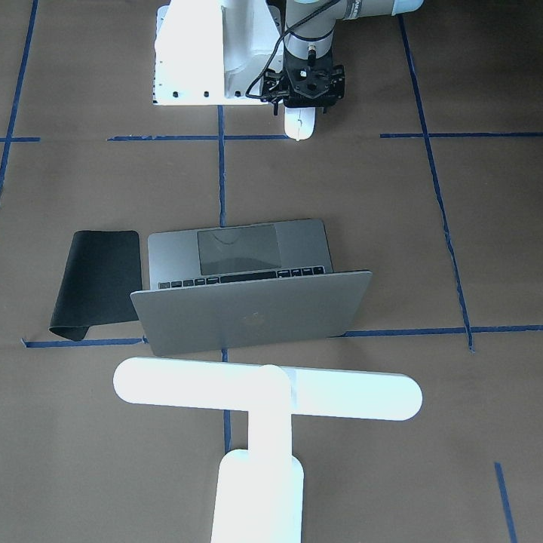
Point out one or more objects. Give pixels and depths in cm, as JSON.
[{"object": "grey laptop", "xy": [262, 286], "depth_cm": 65.6}]
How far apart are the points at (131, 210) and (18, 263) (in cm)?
20.8
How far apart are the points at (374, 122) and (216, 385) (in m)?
0.738
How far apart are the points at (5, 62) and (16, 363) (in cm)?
63.7
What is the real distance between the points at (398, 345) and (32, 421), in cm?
57.8
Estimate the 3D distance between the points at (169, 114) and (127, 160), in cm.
13.1
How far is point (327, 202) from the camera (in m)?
0.953
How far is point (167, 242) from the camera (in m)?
0.886
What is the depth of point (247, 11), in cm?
94.7
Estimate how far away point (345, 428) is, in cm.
78.5
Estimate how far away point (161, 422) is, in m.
0.778
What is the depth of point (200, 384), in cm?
46.3
